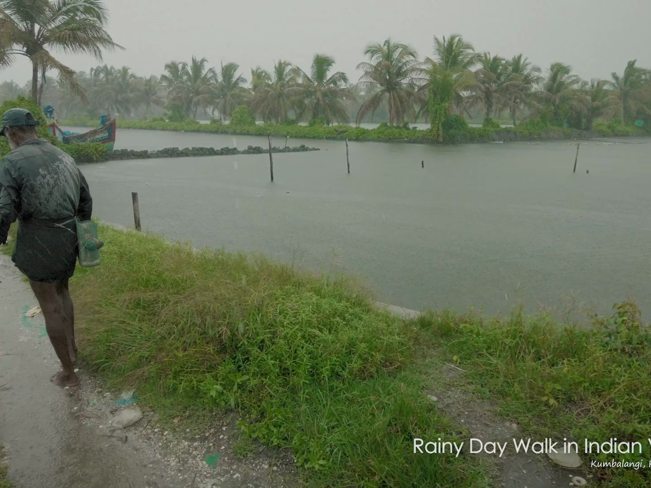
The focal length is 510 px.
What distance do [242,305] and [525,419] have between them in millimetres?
1798

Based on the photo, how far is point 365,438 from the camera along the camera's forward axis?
2.41m

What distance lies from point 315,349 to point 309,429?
624mm

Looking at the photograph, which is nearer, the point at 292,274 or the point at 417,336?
the point at 417,336

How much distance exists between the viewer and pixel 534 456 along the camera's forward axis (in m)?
2.48

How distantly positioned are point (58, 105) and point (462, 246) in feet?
241

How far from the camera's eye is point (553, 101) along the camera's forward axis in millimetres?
41056

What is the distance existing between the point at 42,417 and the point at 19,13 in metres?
19.1

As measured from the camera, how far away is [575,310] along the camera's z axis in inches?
203

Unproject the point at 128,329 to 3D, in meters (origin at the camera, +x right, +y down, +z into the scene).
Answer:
(-1.29, 0.56, 3.34)

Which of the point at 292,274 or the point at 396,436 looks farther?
the point at 292,274

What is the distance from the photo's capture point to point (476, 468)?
233 centimetres

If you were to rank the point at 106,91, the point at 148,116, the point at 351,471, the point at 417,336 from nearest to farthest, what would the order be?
1. the point at 351,471
2. the point at 417,336
3. the point at 106,91
4. the point at 148,116

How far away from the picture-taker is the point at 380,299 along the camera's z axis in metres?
5.29

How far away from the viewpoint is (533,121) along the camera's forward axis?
40.6m

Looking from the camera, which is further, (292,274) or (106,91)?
(106,91)

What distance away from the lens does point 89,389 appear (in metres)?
3.06

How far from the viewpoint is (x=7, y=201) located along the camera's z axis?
2.76 metres

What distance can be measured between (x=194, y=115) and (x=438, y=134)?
30.7 m

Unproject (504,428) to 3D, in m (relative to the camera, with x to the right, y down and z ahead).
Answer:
(0.92, 0.94, 2.64)

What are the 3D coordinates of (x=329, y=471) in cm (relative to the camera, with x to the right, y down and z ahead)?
(2, 103, 233)

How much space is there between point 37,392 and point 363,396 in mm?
1907

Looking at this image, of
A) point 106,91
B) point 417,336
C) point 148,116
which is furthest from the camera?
point 148,116
